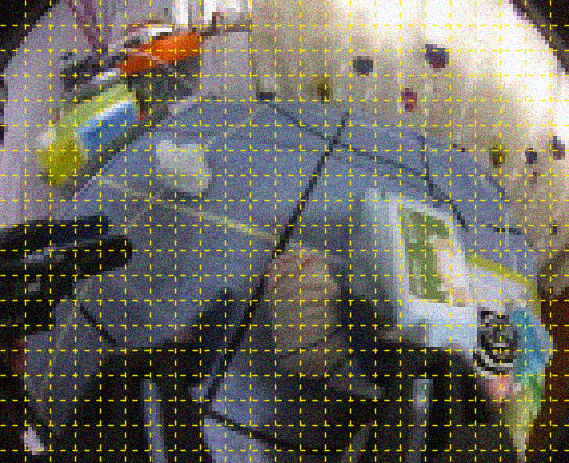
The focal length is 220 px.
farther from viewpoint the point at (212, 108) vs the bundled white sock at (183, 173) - The point at (212, 108).
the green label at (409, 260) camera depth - 11.1 centimetres.
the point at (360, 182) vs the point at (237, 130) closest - The point at (360, 182).
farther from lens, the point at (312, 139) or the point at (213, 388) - The point at (312, 139).
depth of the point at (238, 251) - 19.1 centimetres.
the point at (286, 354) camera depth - 10.6 centimetres.
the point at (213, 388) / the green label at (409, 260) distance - 15.2 centimetres.
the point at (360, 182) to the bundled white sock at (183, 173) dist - 20.6 centimetres.
